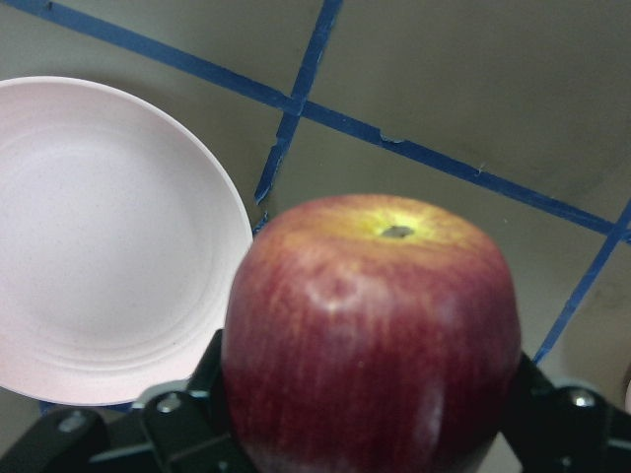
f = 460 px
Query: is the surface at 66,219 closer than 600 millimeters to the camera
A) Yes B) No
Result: A)
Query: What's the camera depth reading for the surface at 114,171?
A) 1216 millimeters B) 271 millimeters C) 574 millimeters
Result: B)
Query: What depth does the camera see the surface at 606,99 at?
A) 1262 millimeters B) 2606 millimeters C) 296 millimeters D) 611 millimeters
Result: C)
